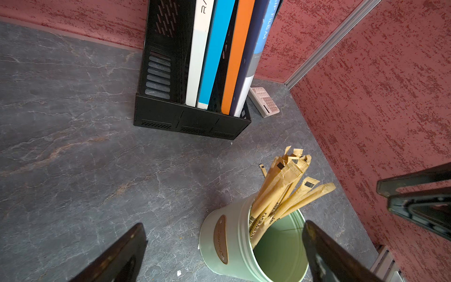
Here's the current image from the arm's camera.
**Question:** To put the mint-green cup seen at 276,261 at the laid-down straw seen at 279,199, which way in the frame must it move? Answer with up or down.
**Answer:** Up

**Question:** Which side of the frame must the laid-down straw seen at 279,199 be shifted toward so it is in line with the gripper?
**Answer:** Left

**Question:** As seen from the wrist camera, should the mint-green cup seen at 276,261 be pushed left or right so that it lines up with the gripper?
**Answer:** Left

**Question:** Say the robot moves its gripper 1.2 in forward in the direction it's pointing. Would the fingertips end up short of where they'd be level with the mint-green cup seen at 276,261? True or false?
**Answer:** True

